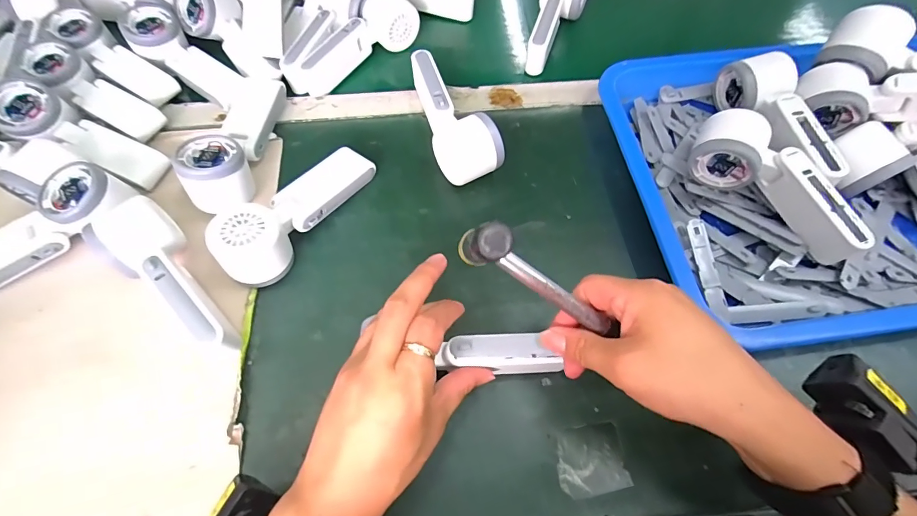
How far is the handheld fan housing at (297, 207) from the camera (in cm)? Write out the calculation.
Opposite edges: (350, 148), (226, 273)
Real size ≈ 16.3 cm
Size in pixels = √((350 - 226)² + (273 - 148)²) = 176 px
Focal length ≈ 410 px
Depth = focal length · real size / size in pixels = 410 · 16.3 / 176 = 38.0 cm
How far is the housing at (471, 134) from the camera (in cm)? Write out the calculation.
Opposite edges: (422, 49), (481, 177)
Real size ≈ 14.8 cm
Size in pixels = √((481 - 422)² + (177 - 49)²) = 141 px
Depth = focal length · real size / size in pixels = 410 · 14.8 / 141 = 43.0 cm
